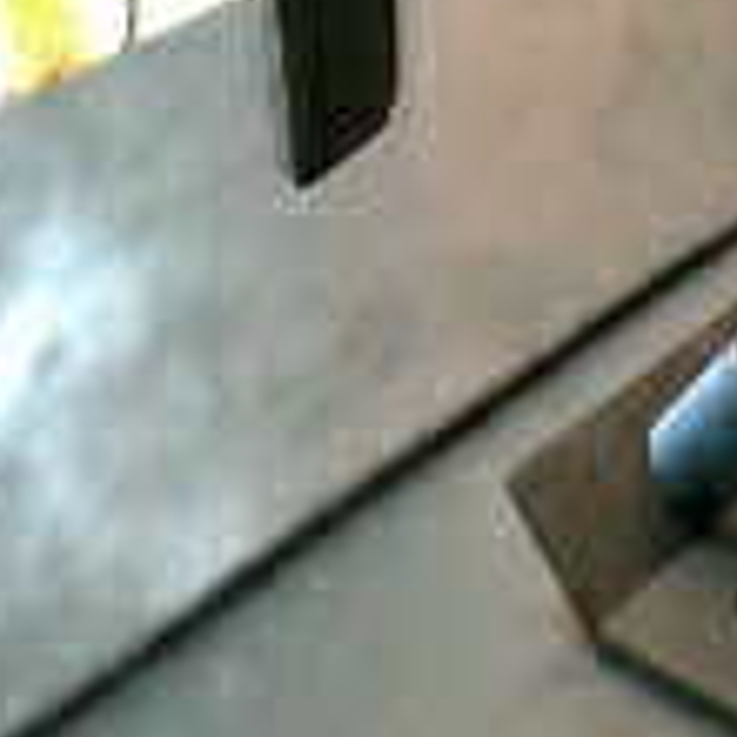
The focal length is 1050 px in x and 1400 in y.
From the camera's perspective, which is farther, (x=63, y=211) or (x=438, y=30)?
(x=438, y=30)

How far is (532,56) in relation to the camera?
0.504 metres

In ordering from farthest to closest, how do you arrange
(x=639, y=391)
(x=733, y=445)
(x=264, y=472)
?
(x=264, y=472) > (x=639, y=391) > (x=733, y=445)

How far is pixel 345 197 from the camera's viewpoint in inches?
18.03

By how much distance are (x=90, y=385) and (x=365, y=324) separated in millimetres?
107

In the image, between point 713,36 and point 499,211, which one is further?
point 713,36

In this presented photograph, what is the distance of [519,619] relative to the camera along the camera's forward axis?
299 mm

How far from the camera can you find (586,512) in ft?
0.912

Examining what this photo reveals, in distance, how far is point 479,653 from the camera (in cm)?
29.3

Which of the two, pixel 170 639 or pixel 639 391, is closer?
pixel 639 391

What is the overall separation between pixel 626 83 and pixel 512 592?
0.254 m

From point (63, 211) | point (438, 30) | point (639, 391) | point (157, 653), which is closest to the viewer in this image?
point (639, 391)

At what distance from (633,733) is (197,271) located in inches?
9.96

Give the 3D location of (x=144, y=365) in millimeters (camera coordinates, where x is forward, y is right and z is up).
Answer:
(415, -85, 0)

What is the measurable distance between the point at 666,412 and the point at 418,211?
0.609 ft

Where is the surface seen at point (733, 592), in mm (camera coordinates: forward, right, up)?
(255, 92, -42)

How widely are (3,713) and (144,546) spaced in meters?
0.063

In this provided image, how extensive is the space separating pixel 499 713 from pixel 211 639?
0.441 ft

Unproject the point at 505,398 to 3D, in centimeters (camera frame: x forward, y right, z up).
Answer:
(42.7, 5.6, -1.0)

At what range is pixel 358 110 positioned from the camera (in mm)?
166

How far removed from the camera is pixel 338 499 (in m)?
0.396

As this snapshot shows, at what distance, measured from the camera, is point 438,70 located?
49.5 centimetres

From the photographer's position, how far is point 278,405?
410mm
